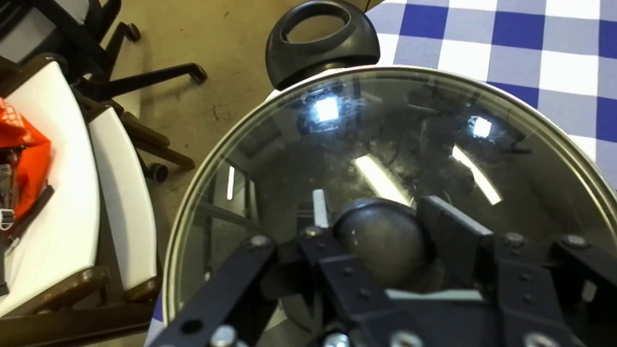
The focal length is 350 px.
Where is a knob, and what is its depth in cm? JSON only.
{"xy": [383, 241], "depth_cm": 14.9}
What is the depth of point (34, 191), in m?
0.552
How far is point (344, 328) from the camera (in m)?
0.086
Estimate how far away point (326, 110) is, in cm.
21.8
